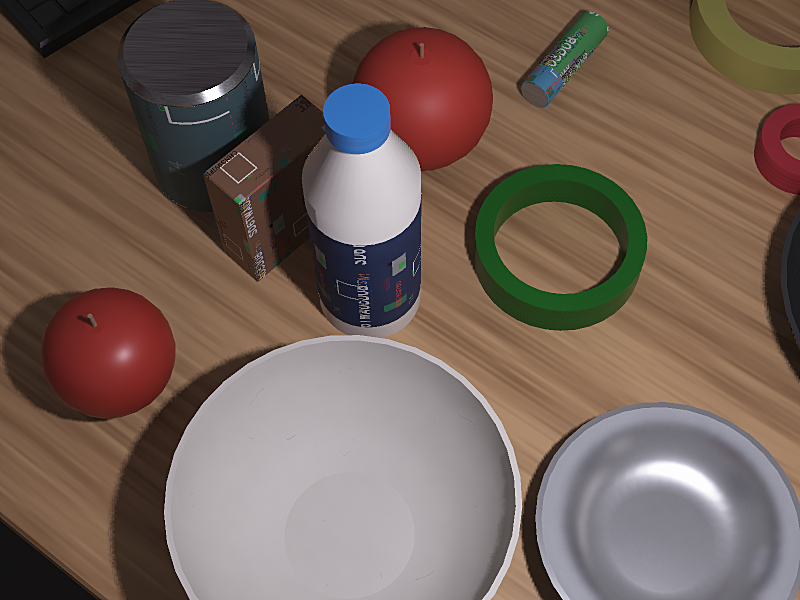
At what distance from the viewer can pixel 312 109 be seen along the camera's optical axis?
0.651 m

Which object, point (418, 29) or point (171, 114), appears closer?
point (171, 114)

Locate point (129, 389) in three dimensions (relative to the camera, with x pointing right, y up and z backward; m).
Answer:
(-0.138, -0.046, -0.616)

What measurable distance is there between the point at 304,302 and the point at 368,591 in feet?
0.565

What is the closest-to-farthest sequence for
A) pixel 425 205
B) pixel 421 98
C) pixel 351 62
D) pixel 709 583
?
pixel 709 583, pixel 421 98, pixel 425 205, pixel 351 62

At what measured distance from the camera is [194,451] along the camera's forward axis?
1.942 feet

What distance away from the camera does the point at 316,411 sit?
2.081 feet

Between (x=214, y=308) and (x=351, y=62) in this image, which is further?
(x=351, y=62)

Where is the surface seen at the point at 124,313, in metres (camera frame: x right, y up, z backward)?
(-0.141, -0.007, -0.618)

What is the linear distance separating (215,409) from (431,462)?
116 millimetres

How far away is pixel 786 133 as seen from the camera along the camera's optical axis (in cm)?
73.5

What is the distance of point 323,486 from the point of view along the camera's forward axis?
63.3cm

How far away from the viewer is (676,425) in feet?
2.065

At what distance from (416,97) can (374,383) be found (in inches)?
6.42

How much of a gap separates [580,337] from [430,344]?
8.4 cm

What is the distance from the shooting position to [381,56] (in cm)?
68.3

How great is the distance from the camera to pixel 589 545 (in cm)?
61.6
